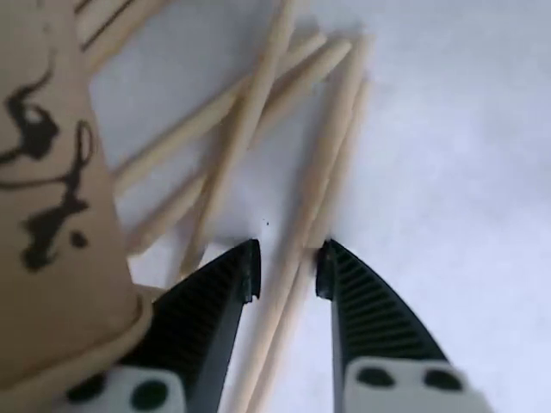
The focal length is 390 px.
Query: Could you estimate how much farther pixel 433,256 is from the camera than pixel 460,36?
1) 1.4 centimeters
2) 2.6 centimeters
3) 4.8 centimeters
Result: 2
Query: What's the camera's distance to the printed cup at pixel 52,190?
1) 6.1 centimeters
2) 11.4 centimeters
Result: 1
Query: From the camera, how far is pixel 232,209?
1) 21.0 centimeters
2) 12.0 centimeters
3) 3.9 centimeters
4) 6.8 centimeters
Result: 2
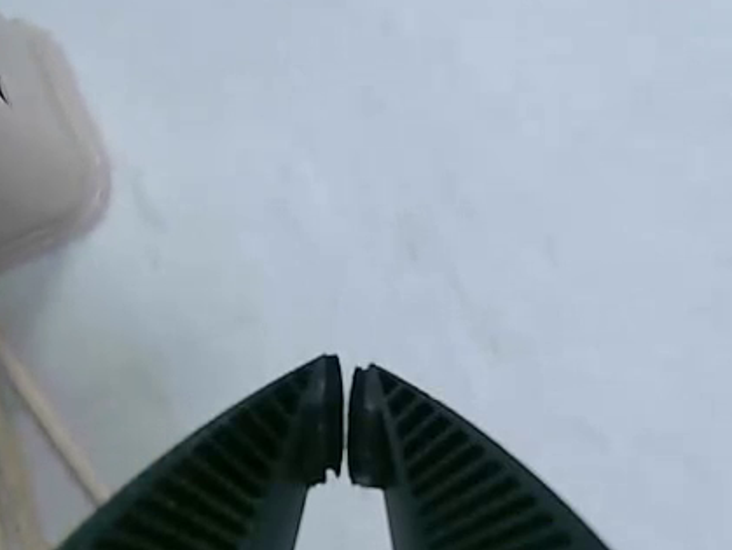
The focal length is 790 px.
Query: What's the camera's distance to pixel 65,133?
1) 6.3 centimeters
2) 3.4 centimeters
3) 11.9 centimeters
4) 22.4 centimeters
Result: 4
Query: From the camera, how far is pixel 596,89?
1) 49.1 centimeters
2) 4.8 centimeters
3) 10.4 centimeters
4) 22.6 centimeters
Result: 4
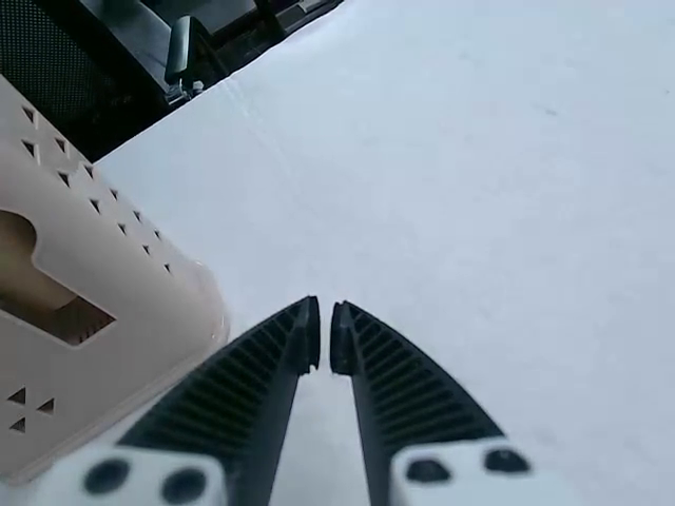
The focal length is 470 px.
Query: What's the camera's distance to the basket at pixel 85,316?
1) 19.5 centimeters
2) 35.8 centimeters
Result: 1
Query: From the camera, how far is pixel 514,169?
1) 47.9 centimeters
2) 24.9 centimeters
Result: 2
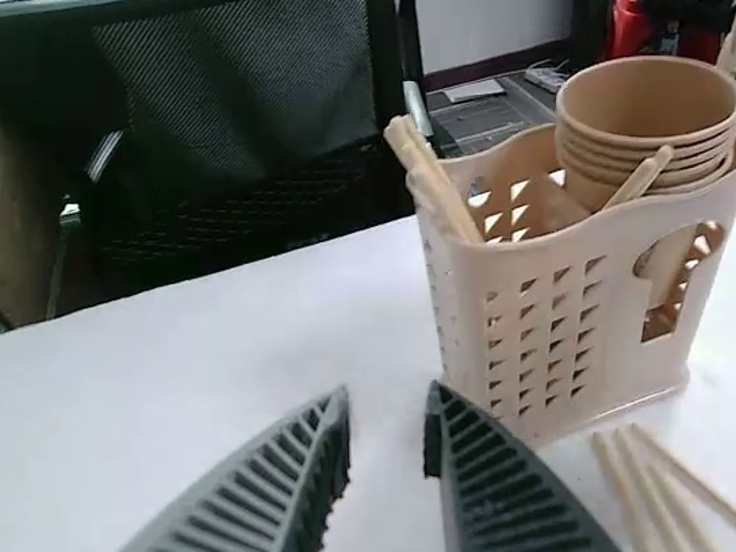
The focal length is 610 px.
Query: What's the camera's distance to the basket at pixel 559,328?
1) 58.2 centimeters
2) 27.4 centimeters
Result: 2
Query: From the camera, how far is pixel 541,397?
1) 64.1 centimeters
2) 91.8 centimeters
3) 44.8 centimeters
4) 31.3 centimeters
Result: 4
